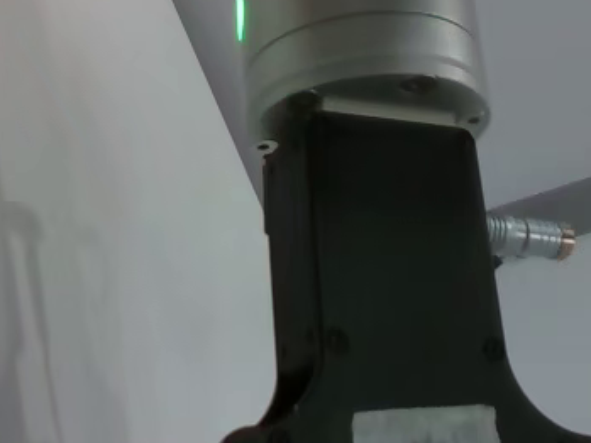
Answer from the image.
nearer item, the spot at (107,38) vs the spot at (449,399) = the spot at (449,399)
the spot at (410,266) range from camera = 0.181 metres
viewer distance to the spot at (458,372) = 0.175 metres
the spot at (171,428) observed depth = 0.315 metres
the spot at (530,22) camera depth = 0.629 metres
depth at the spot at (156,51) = 0.494 metres
